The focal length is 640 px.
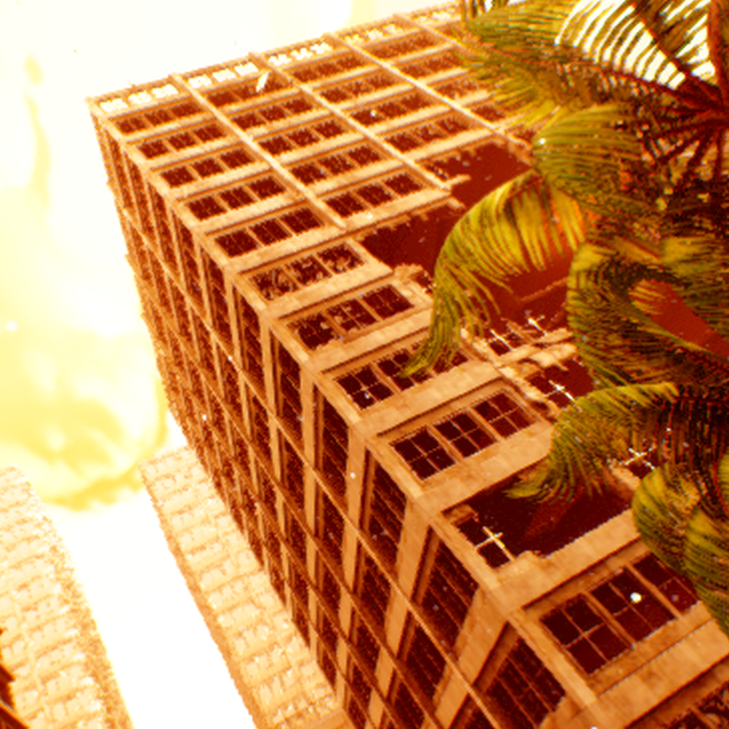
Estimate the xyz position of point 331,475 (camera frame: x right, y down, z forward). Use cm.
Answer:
(-132, 407, 2316)

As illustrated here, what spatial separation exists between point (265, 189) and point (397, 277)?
27.0 ft

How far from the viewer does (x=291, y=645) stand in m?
66.6

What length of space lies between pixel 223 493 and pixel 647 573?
3013 centimetres

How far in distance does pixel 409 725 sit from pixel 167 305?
25.5m

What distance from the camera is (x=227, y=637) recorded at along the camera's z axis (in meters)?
66.4

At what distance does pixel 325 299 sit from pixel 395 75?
61.5 feet

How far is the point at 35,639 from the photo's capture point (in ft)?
212

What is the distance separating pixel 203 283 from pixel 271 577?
22050 millimetres

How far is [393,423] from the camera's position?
18918 mm

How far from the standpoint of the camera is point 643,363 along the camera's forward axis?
20.2ft

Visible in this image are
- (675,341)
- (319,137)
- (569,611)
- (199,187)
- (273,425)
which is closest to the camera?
(675,341)

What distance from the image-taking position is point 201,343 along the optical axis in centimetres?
3250

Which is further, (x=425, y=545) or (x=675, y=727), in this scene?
(x=675, y=727)

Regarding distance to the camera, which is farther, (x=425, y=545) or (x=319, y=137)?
(x=319, y=137)

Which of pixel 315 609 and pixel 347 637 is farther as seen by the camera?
pixel 315 609

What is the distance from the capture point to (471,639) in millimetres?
17309

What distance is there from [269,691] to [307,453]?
50489 mm

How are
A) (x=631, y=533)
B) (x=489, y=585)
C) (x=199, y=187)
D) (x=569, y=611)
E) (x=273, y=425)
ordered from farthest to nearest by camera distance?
(x=199, y=187) → (x=273, y=425) → (x=569, y=611) → (x=631, y=533) → (x=489, y=585)

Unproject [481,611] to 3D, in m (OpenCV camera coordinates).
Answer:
(2.85, 6.24, 16.18)

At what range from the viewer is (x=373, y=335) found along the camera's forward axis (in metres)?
21.6

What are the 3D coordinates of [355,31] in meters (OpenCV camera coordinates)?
(-0.92, -20.04, 41.10)

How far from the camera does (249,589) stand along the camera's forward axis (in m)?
70.6
